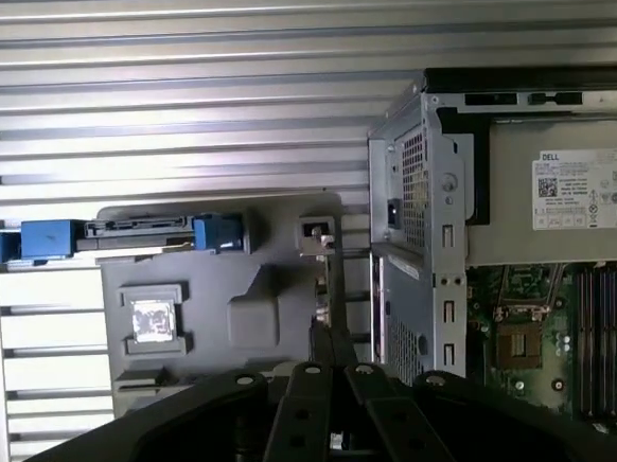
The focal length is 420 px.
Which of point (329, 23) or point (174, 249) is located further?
point (329, 23)

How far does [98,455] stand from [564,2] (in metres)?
0.47

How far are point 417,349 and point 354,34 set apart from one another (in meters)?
0.27

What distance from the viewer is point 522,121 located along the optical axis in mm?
223

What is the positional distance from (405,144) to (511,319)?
0.636ft

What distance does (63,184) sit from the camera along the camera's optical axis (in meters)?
0.37

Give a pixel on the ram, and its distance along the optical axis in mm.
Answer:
(325, 295), 304 mm

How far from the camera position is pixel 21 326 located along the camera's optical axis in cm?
37.5

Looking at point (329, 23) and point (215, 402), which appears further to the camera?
point (329, 23)

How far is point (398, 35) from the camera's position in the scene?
0.37 metres

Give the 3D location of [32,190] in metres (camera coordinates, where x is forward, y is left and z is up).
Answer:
(0.369, 0.249, 0.037)

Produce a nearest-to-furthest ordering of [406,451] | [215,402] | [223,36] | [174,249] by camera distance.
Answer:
[406,451] < [215,402] < [174,249] < [223,36]

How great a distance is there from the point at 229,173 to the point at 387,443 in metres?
0.32

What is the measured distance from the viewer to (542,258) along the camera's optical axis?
0.23 metres

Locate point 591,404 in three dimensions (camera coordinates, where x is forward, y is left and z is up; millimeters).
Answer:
(379, -254, -156)

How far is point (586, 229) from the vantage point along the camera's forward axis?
0.749ft

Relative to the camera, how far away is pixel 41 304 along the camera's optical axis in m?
0.38

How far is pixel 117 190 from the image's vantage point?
0.37m
